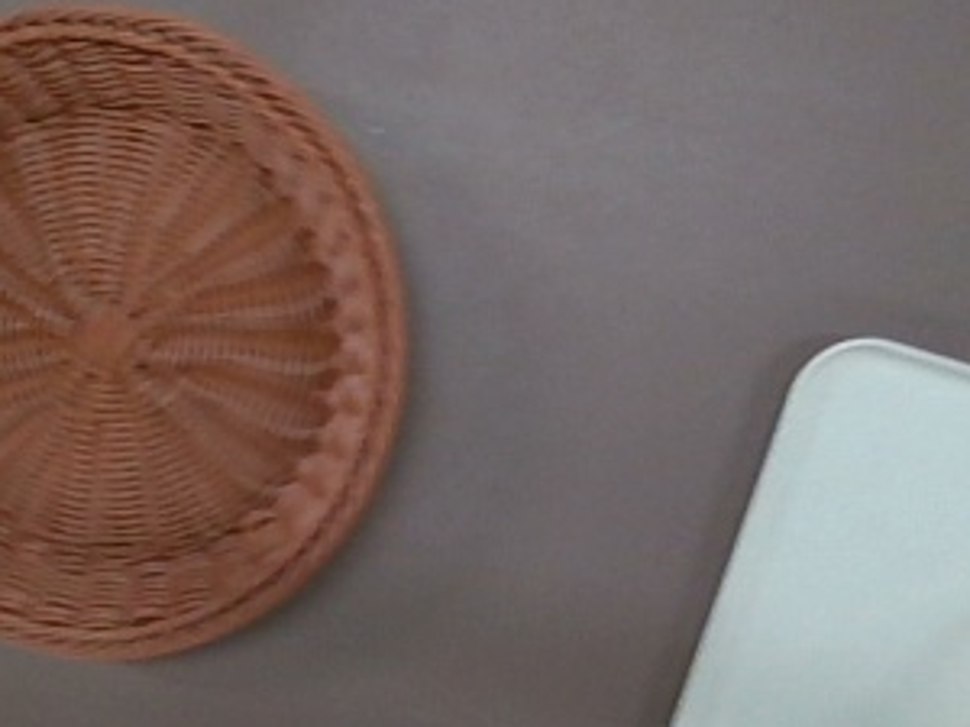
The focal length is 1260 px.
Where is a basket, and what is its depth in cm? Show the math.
Pixel: (92, 331)
Edges: (97, 11), (97, 657)
Span in the image = 657 - 11 = 646 px
Real span: about 29.0 cm
Distance = focal length * real span / span in the image = 1260 * 29.0 / 646 = 56.6 cm
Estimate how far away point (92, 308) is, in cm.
60.7
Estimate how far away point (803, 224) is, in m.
0.58
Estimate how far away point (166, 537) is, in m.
0.62
